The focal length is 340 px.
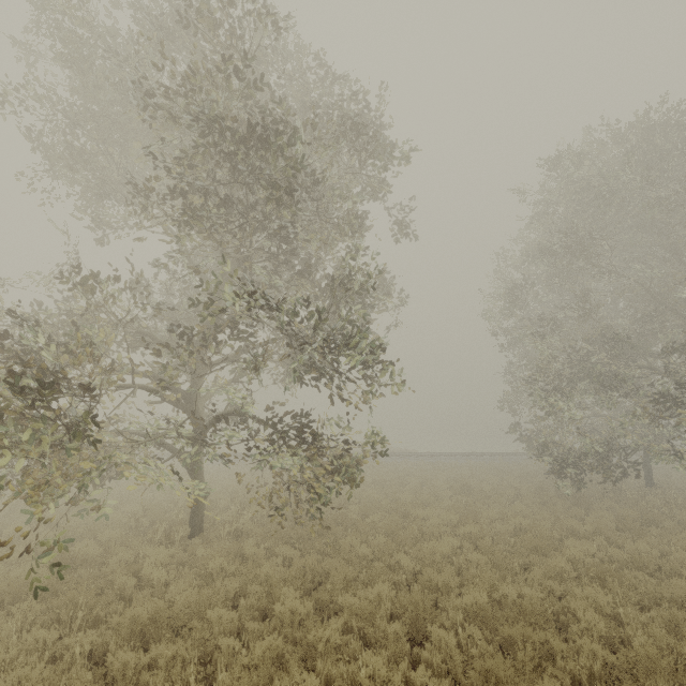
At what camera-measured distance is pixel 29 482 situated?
4.96 metres

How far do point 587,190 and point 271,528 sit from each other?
1701 centimetres

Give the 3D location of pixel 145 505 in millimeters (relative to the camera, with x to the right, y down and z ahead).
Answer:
(-7040, 5781, 12211)

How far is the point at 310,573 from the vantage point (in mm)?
7633

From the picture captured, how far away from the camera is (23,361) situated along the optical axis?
19.1 ft

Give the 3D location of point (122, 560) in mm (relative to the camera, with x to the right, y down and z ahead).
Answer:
(-5243, 5166, 8164)

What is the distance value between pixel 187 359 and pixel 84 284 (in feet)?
8.76

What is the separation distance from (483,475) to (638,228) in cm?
1562

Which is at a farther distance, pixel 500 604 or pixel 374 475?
pixel 374 475

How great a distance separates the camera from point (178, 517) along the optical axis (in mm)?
11328

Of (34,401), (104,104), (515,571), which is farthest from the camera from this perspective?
(104,104)

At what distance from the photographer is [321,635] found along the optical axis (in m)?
5.31

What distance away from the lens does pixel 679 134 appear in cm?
1216

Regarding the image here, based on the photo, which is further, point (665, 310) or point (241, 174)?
point (665, 310)

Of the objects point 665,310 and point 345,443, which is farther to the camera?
point 665,310

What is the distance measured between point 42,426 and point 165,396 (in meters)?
2.68

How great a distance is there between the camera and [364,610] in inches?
239

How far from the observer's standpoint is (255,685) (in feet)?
14.8

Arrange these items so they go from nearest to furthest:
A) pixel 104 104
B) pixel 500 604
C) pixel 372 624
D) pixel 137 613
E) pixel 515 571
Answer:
pixel 137 613, pixel 372 624, pixel 500 604, pixel 515 571, pixel 104 104

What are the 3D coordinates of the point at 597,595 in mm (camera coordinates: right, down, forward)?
(4737, 4697, 6383)

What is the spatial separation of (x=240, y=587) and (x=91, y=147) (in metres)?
12.0

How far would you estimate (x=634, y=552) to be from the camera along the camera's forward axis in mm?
9188

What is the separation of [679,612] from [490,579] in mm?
3027
